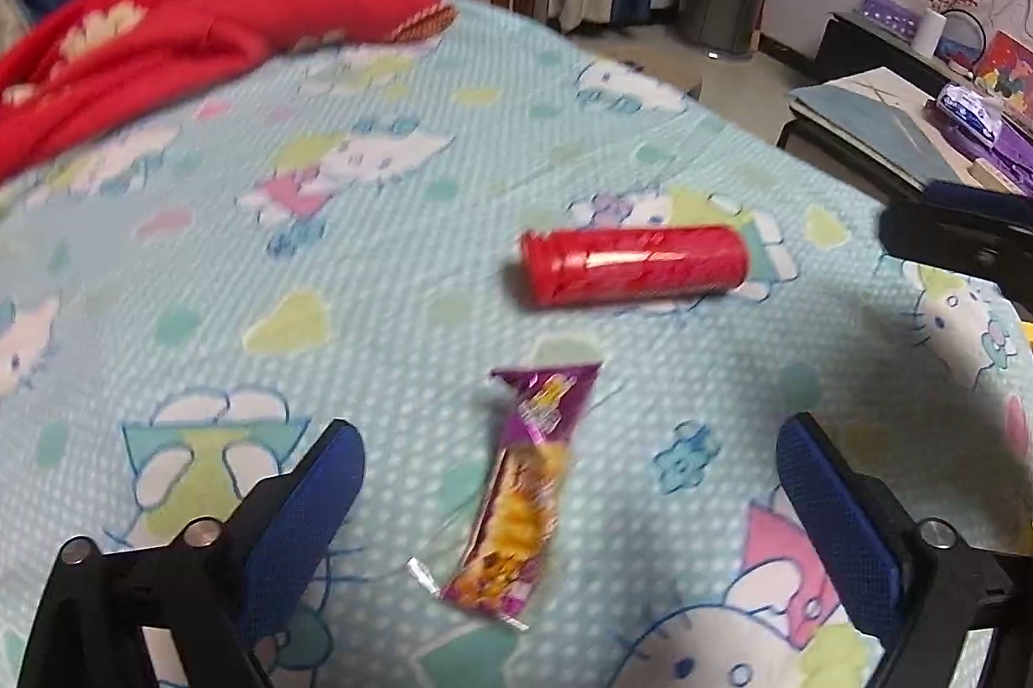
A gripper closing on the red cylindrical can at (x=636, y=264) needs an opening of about 1.2 inches.
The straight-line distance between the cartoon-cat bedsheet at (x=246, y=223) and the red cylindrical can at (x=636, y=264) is 7.3 inches.
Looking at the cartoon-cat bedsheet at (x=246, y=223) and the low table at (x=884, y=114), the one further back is the low table.
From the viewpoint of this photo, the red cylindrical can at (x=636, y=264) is 7.8 inches away.
